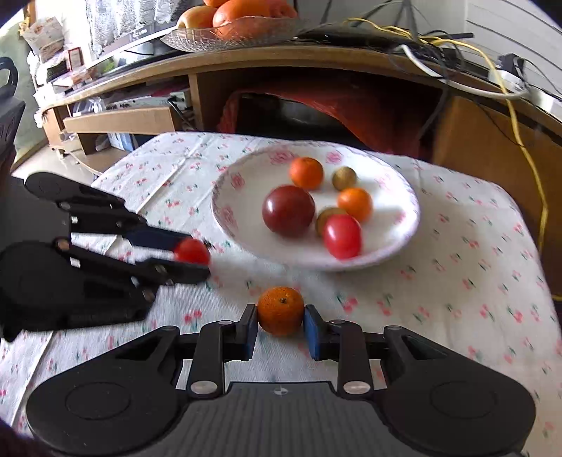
Prompt: Which is closer: the spot at <136, 193>, the spot at <481, 218>?
Response: spot at <481, 218>

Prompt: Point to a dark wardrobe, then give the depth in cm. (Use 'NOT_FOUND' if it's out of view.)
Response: NOT_FOUND

Prompt: Please determine whether the small mandarin at pixel <280, 311> is closer to the camera than the spot at <262, 346>. Reply YES or NO. (Use 'NOT_FOUND' if it's out of view.)
Response: YES

